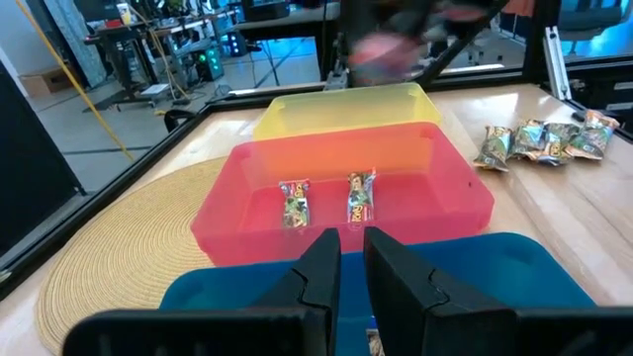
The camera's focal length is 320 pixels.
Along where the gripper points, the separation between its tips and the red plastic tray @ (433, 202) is 0.25 metres.
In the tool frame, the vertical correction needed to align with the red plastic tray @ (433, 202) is 0.09 metres down.
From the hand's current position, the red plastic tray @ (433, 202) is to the right.
